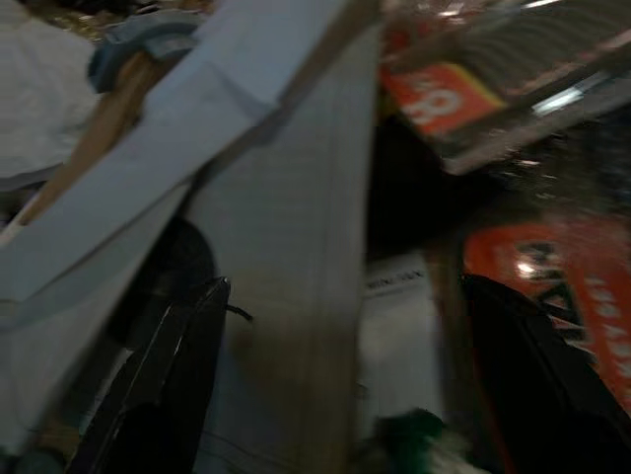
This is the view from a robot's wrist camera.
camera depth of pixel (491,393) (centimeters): 8.6
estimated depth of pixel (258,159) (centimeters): 13.8
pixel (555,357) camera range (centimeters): 7.2
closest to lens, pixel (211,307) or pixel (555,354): pixel (555,354)
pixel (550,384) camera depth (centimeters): 6.8
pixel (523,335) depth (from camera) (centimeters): 7.9
